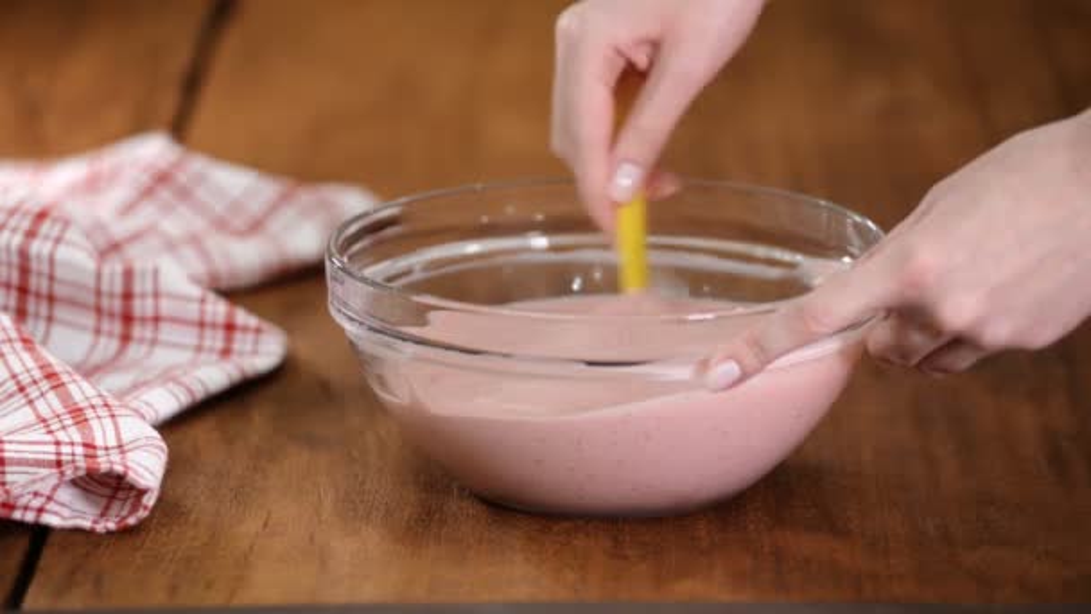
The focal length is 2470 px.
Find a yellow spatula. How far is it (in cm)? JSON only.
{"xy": [630, 210], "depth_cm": 109.9}
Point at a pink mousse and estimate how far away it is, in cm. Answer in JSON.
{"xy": [603, 415], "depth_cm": 96.2}
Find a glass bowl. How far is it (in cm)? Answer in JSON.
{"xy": [591, 352], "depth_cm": 96.5}
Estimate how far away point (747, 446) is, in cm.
98.6
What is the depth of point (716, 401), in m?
0.964
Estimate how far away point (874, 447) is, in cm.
109.1
